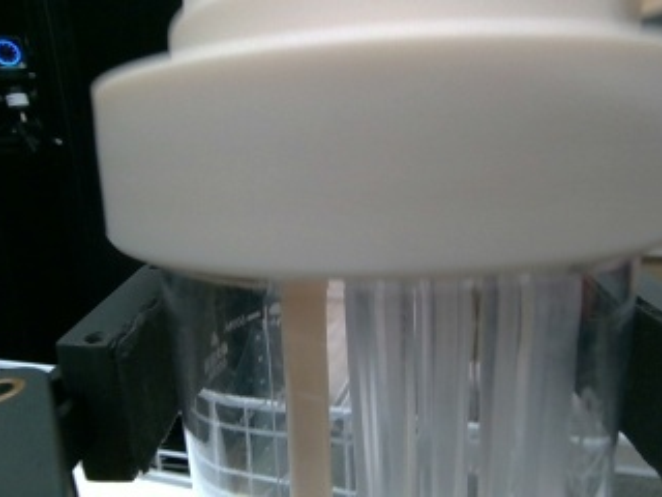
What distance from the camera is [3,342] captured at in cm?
114.1

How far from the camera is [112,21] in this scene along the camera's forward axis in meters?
1.184

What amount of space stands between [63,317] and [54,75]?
0.625 meters

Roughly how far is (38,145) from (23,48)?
227 millimetres

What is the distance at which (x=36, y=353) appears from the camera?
1.195m

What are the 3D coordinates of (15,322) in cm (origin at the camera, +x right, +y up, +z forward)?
(-80.4, -18.7, 116.0)

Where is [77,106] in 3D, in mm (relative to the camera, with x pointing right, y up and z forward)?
(-645, 362, 1157)

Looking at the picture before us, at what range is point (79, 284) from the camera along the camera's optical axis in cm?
123.5

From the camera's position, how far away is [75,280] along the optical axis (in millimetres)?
1232

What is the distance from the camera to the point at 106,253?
1220 millimetres

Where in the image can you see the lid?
(404, 145)

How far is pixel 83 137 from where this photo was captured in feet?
3.836

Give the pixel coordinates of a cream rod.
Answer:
(307, 396)

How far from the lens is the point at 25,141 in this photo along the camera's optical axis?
3.616ft
